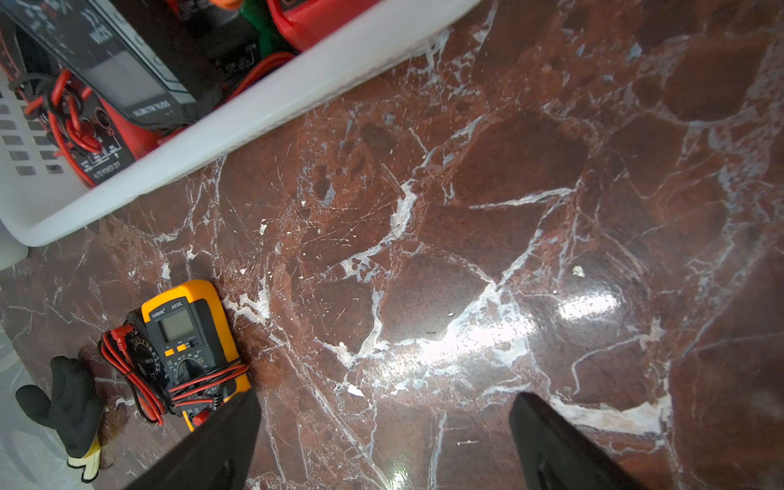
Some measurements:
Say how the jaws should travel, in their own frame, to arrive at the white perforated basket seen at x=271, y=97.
left 4.0cm, up 8.8cm and forward 4.4cm
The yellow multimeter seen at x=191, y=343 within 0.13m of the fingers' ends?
no
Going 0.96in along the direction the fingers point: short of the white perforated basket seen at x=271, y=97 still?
yes
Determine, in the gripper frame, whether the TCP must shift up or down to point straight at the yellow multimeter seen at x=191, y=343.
down
